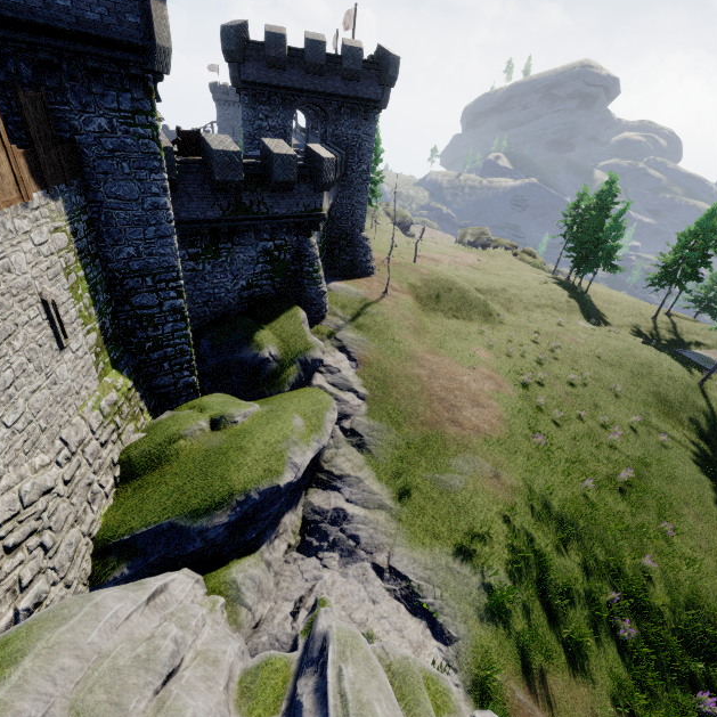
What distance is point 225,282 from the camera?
2061 centimetres

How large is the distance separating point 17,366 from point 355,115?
27352mm

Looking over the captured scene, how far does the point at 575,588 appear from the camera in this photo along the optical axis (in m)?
13.2

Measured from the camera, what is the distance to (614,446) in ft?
71.0

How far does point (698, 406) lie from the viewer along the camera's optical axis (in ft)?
89.4

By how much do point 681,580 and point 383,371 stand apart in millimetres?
16437

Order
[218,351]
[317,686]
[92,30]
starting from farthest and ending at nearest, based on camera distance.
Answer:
[218,351]
[92,30]
[317,686]

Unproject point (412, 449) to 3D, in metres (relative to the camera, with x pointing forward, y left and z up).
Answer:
(16.86, -2.47, -4.19)

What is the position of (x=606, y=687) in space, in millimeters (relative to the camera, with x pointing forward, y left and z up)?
(11447, -7729, -10243)

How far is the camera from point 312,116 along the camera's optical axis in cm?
4313

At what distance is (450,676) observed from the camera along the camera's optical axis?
29.9ft

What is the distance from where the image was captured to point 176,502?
10.9 meters

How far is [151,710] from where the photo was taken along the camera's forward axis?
522 centimetres

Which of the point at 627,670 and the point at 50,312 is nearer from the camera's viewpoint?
the point at 50,312

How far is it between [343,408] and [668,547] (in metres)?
16.8

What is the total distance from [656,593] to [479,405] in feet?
33.6

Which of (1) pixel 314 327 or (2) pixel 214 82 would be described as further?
(2) pixel 214 82

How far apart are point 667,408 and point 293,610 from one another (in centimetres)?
2958

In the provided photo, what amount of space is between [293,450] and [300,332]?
8.85 m

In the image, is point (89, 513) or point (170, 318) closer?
point (89, 513)

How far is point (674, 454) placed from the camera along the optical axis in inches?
908

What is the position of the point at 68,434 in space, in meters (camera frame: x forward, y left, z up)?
(9.75, 7.77, -2.04)

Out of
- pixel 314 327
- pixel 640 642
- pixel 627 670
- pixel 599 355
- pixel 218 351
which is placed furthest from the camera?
pixel 599 355
